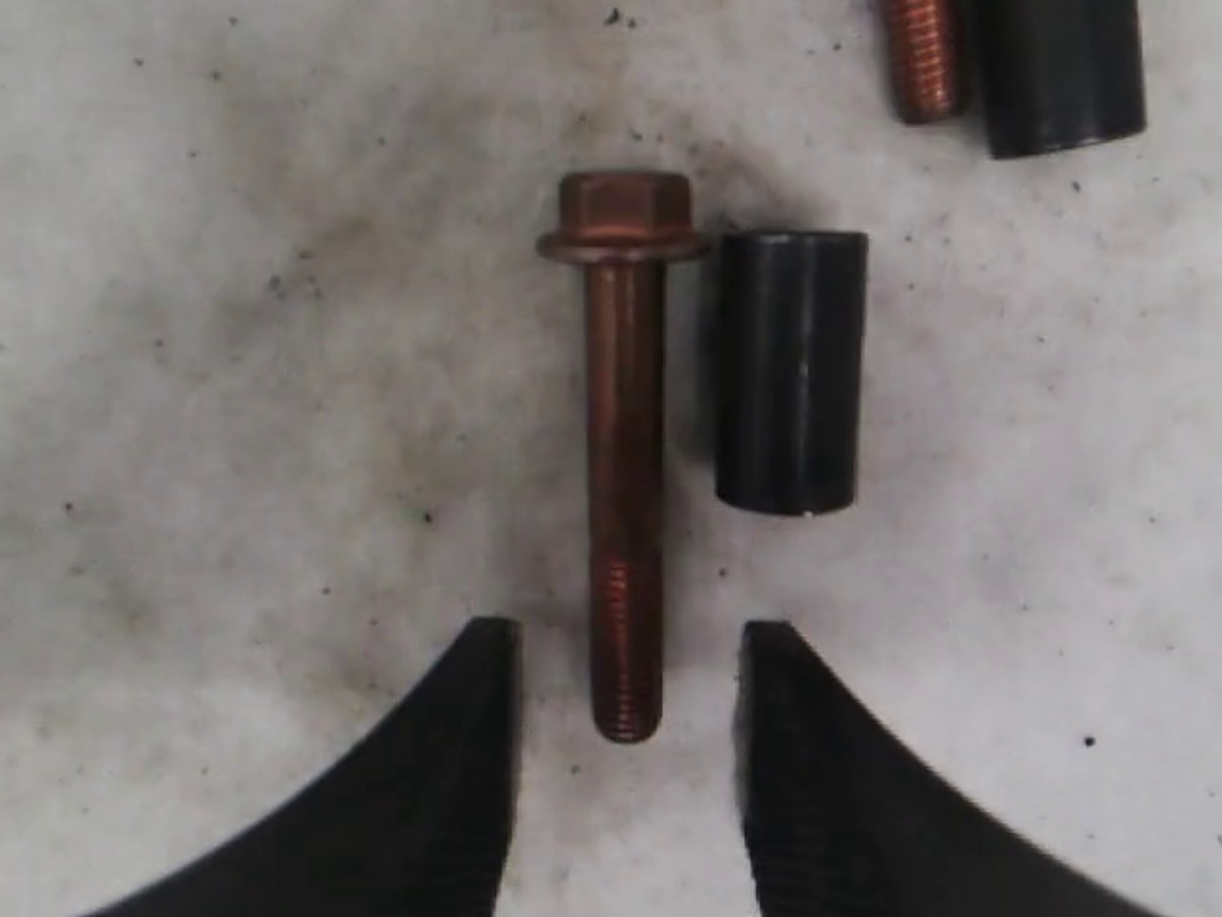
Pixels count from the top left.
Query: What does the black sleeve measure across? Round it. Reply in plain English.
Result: It measures about 2 centimetres.
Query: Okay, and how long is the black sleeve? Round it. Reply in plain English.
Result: Roughly 3 centimetres at its longest.
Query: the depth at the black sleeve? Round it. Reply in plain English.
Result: Roughly 11 centimetres from the viewpoint.
